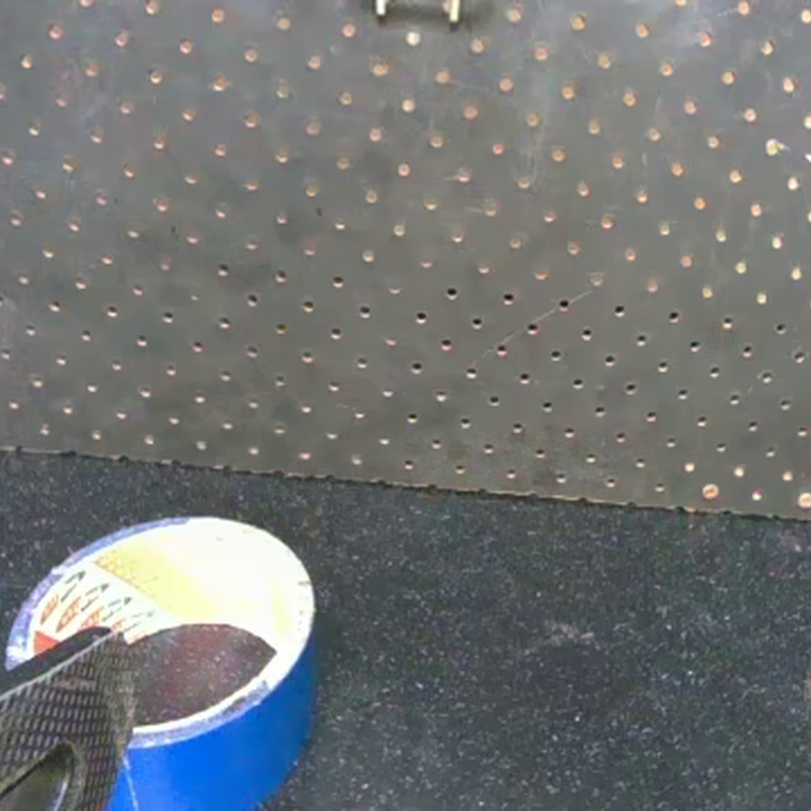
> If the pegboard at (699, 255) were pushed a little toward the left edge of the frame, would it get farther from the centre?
No.
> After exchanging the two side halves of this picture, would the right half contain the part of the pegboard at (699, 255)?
No.
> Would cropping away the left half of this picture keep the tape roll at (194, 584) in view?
No.
